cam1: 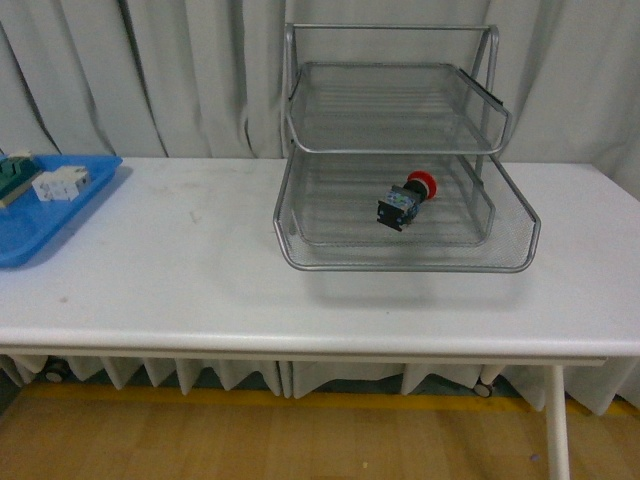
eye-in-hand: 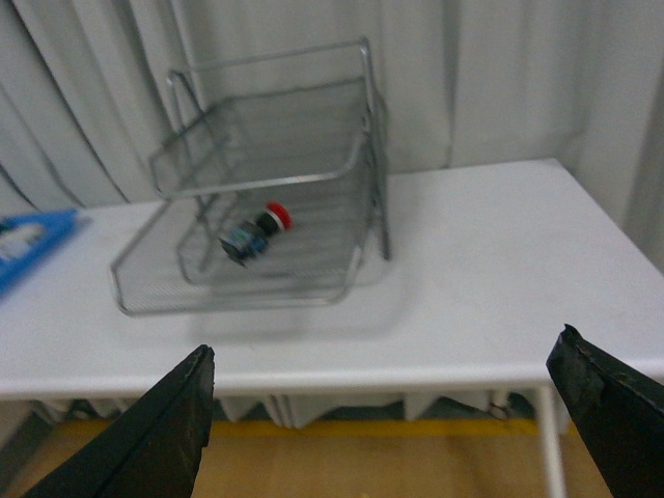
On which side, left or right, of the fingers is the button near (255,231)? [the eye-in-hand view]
left
